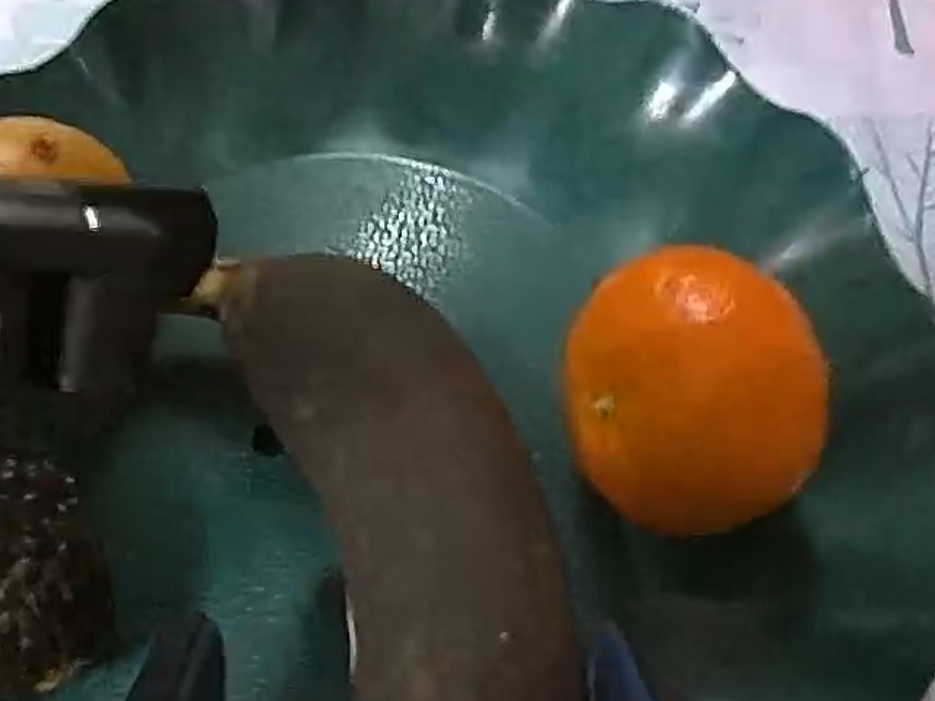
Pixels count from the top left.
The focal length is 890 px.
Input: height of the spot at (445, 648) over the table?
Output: It's 40 millimetres up.
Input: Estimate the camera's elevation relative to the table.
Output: The camera is at 156 millimetres.
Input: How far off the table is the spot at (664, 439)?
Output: Its height is 36 millimetres.
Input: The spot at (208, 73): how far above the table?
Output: It's 17 millimetres up.
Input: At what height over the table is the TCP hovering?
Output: The tips are 25 millimetres up.
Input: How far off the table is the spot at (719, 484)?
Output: Its height is 33 millimetres.
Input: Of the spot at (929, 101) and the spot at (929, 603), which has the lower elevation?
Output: It's the spot at (929, 101).
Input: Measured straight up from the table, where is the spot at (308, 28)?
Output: It's 20 millimetres up.
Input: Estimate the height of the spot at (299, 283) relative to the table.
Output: Its height is 34 millimetres.
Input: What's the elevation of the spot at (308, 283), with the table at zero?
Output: It's 34 millimetres up.
